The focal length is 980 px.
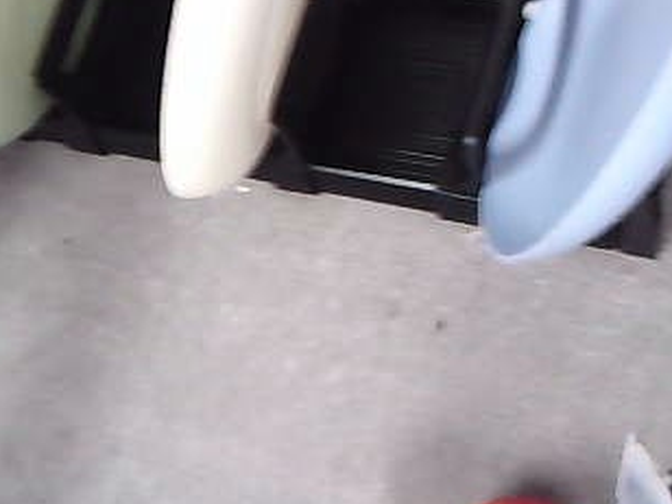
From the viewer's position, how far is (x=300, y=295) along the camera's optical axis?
19.14 inches

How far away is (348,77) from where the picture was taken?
50.9cm

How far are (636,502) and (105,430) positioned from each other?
0.418m

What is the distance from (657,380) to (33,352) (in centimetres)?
31.5

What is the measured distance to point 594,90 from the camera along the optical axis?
423mm

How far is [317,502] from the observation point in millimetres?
450

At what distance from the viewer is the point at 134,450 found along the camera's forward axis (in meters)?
0.486

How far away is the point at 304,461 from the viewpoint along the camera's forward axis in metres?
0.458

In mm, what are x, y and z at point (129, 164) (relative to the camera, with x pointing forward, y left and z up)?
(543, 114, 48)

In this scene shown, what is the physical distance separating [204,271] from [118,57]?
0.445ft

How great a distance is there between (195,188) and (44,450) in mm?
186

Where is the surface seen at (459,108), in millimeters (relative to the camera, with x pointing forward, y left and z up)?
(486, -60, 70)

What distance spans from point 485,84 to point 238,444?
20.3cm

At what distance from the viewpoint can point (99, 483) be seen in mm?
486

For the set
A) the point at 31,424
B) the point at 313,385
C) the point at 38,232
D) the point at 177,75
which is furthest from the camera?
the point at 38,232

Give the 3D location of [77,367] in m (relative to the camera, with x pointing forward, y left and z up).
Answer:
(0.510, 0.136, -0.061)

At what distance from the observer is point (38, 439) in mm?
504

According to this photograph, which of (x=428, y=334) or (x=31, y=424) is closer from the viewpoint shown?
(x=428, y=334)

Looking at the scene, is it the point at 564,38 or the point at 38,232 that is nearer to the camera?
the point at 564,38

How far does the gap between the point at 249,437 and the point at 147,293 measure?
99 mm

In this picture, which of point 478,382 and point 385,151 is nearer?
point 478,382

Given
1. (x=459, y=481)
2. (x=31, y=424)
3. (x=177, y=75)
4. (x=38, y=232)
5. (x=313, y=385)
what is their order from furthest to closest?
(x=38, y=232), (x=31, y=424), (x=313, y=385), (x=459, y=481), (x=177, y=75)

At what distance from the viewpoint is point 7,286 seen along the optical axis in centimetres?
54.1
